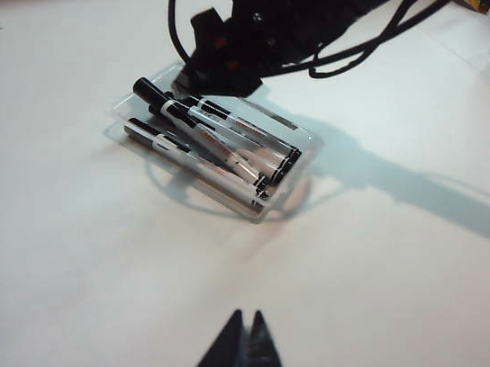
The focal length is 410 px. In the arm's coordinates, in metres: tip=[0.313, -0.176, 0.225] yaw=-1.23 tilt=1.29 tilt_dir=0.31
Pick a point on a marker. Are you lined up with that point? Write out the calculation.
Marker: at (163, 142)
Spot straight below the gripper: below the picture
Offset right in the picture ≈ -0.080 m
Offset up in the picture ≈ 0.223 m
Picture right, in the arm's axes = (cos(yaw), sin(yaw)) = (cos(-1.23), sin(-1.23)) = (0.334, -0.942)
Picture up, in the arm's axes = (-sin(yaw), cos(yaw)) = (0.942, 0.334)
Move = offset right * picture right + offset up * picture up = -0.080 * (0.334, -0.942) + 0.223 * (0.942, 0.334) = (0.183, 0.150) m
New position = tip + move = (0.313, -0.176) + (0.183, 0.150) = (0.496, -0.026) m
Distance to move = sqrt(0.183^2 + 0.150^2) = 0.237 m
Lined up (within 0.02 m)? 0.237 >= 0.02, so no
